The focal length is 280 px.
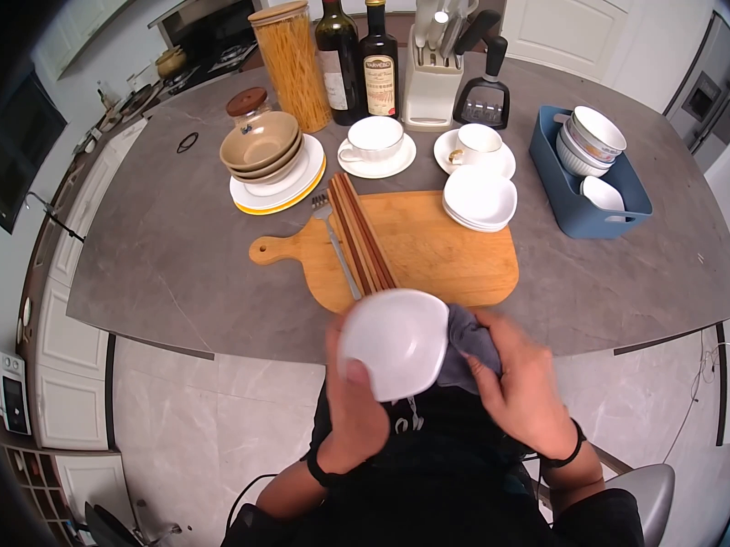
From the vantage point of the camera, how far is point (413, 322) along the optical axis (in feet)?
0.73

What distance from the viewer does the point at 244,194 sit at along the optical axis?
1.468 feet

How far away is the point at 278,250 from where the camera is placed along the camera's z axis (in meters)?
0.40

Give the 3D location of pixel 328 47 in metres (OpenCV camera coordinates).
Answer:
(-0.076, -0.386, 0.364)

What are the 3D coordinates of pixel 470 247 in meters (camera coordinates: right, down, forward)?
(0.144, -0.036, 0.366)

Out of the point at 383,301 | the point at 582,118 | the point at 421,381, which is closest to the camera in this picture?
the point at 383,301

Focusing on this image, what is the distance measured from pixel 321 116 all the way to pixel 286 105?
77 mm

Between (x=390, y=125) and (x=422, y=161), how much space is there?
0.276 ft

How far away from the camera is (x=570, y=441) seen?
200mm

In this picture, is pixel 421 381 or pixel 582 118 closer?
pixel 421 381

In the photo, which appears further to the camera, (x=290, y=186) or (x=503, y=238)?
(x=290, y=186)

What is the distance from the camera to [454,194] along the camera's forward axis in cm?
34.5

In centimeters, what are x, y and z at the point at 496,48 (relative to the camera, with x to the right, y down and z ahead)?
(21.3, -39.3, 32.8)

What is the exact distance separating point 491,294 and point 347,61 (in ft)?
1.48

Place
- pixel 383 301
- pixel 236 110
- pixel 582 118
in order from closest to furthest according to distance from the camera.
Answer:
pixel 383 301 < pixel 582 118 < pixel 236 110

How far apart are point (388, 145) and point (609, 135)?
1.269 ft

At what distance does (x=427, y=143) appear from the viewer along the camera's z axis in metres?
0.46

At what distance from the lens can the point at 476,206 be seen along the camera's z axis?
0.34 meters

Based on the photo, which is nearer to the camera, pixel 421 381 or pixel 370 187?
pixel 421 381

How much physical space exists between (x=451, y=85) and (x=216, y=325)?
525 millimetres

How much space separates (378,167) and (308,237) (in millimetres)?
163

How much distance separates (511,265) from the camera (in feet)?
1.15

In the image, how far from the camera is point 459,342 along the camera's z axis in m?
0.22
